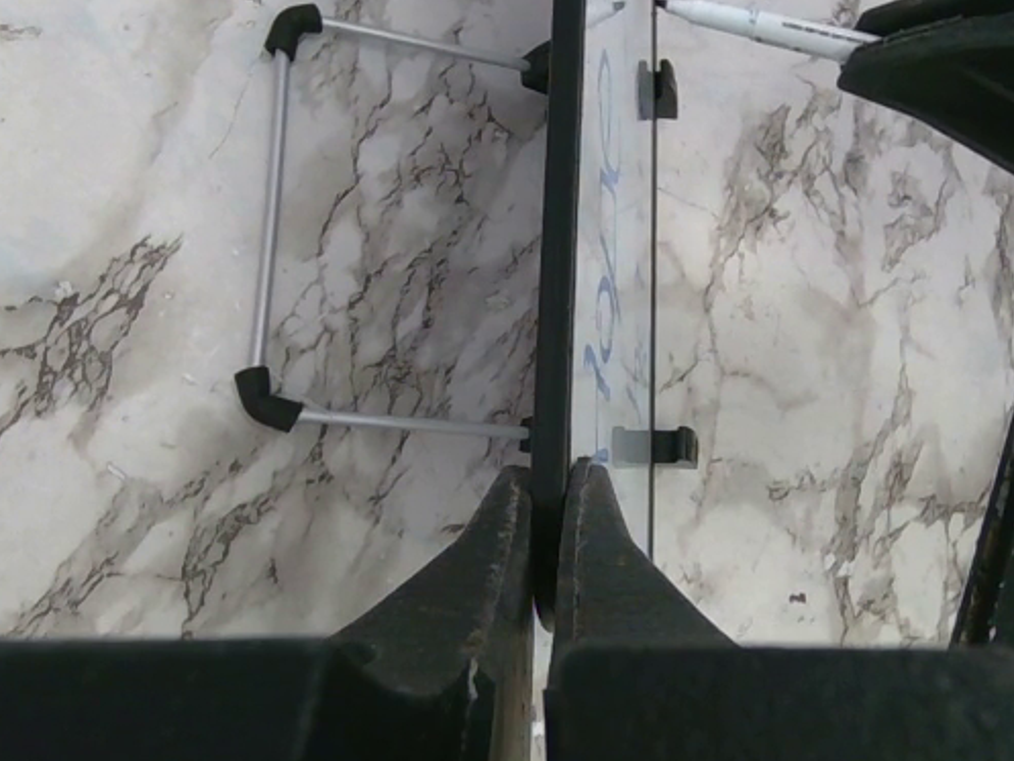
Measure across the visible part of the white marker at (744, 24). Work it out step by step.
True size: about 6.4 cm
Opposite edges: (660, 7), (856, 48)
Size in the image = sqrt((856 - 660)^2 + (48 - 7)^2) = 200 px
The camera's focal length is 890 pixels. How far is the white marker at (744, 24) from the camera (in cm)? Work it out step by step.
Distance = focal length * true size / size in the image = 890 * 6.4 / 200 = 28.5 cm
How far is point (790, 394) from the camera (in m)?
0.41
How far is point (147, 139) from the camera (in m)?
0.30
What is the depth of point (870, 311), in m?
0.46
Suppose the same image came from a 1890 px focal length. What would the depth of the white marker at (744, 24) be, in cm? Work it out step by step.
Distance = focal length * true size / size in the image = 1890 * 6.4 / 200 = 60.5 cm
